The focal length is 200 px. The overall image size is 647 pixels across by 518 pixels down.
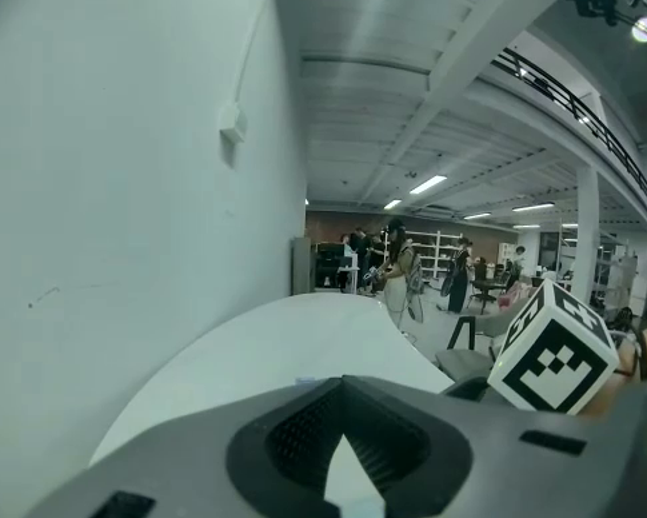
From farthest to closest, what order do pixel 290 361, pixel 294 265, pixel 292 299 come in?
pixel 294 265
pixel 292 299
pixel 290 361

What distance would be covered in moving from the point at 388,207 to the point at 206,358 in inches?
185.01

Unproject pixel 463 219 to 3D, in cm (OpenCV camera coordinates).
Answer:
(329.1, -100.3, 413.3)

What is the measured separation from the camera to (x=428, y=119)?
1.798 m

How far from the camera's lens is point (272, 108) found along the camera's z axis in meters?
0.895

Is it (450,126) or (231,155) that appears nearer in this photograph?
(231,155)

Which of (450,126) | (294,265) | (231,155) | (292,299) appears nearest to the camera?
(231,155)

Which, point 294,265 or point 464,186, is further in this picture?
point 464,186

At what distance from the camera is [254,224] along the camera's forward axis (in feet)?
2.678

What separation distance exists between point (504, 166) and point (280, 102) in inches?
150.41

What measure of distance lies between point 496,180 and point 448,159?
126.2 centimetres

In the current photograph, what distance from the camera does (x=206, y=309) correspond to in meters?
0.477

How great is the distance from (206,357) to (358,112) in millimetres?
2723

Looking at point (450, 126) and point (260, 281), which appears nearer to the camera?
point (260, 281)

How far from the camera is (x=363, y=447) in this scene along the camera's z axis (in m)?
0.070

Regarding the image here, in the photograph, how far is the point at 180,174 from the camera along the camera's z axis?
37.0cm

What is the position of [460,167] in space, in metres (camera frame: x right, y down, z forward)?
(2.483, -1.750, 3.107)

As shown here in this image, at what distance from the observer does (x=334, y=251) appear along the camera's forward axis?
13.226 feet

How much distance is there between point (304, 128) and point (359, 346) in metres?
2.196

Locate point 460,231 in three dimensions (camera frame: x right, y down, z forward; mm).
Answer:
(3223, -710, 4154)

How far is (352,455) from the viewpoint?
0.549 ft

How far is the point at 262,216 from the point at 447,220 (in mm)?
4665

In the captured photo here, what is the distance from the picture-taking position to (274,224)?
1.107 m
